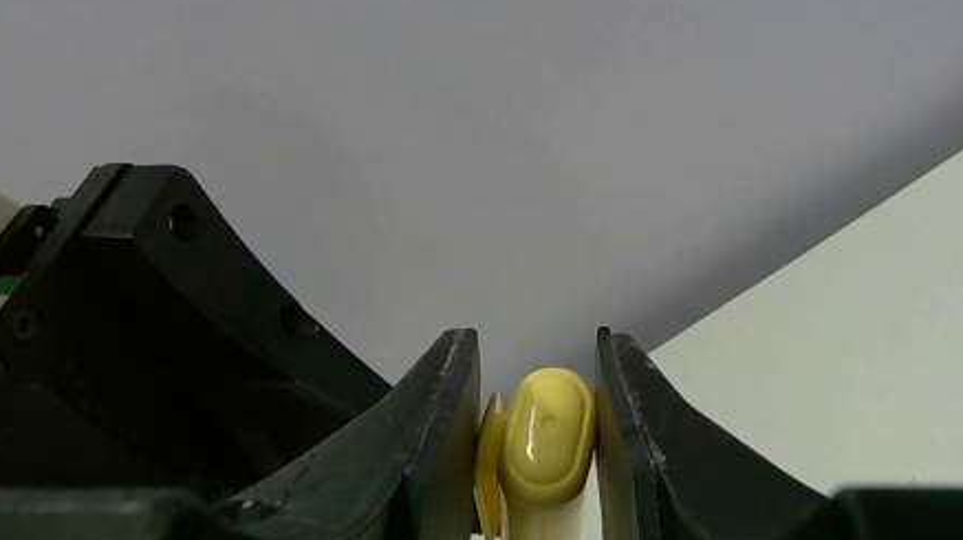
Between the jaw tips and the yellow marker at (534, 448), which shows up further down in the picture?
the yellow marker at (534, 448)

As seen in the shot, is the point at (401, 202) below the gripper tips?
no

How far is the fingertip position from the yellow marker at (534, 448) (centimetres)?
2.3

